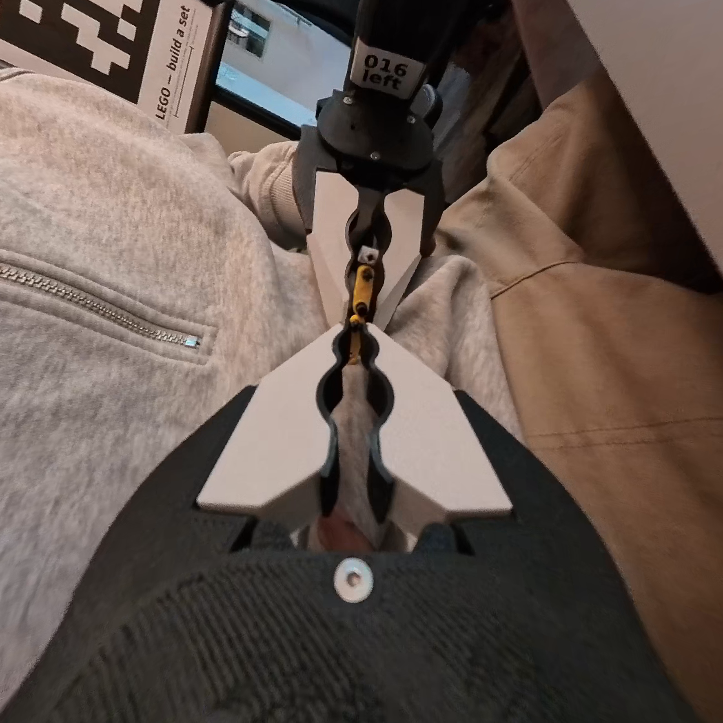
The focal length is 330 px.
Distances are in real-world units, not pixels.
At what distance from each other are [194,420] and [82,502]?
0.159 ft

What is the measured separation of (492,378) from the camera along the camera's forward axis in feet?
0.53

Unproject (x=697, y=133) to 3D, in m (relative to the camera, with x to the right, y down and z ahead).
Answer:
(0.103, -0.071, 0.101)

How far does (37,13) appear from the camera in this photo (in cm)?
39.5

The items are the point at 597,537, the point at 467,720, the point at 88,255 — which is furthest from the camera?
the point at 88,255

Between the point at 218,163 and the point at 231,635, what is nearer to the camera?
the point at 231,635

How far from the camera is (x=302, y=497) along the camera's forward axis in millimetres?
69

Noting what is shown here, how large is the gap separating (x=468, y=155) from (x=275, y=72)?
363.6cm

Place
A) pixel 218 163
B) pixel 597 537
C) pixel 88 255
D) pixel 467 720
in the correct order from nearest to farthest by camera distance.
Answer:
pixel 467 720 → pixel 597 537 → pixel 88 255 → pixel 218 163

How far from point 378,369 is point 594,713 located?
0.08 meters

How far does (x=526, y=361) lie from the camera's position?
172 mm

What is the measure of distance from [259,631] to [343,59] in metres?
4.98

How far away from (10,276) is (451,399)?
0.631 ft

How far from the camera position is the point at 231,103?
51.6cm

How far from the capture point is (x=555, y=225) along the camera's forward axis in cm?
19.2

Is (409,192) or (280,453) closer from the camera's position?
(280,453)

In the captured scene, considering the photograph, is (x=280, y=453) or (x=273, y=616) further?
(x=280, y=453)

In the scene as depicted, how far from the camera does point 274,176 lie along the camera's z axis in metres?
0.29

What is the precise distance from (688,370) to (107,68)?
0.70m

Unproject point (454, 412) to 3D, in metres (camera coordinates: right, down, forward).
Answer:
(0.024, 0.013, 0.087)

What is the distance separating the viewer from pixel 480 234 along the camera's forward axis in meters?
0.23

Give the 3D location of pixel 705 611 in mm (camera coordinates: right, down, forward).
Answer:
(112, 81, 112)

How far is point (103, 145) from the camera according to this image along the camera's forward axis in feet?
0.67
